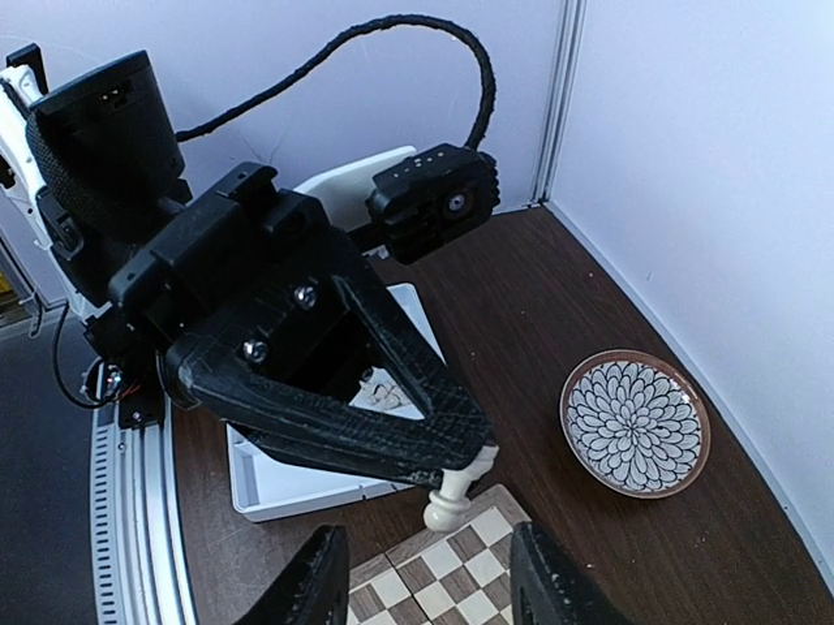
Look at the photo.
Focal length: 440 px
Prompt: Estimate how far from the lens the square checked wooden chessboard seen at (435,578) is. Answer in a sentence.
Response: In camera coordinates, the square checked wooden chessboard has a depth of 37.1 centimeters.

Prompt: Per the end effector's camera, does it need to go up or down to point at the square checked wooden chessboard? Answer in a sentence.
Response: In the wrist camera image, pointing straight at the square checked wooden chessboard requires the gripper to move down.

Prompt: Estimate depth: the white tray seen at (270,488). Answer in a sentence.
Response: The estimated depth of the white tray from the camera is 44.7 centimeters.

Prompt: how far left-right is the square checked wooden chessboard relative to the hand
Answer in a sentence.
Response: The lateral shift required before the jaws line up with the square checked wooden chessboard is 0.9 centimeters to the right.

Prompt: Is the tool tip left of the white tray?
Response: no

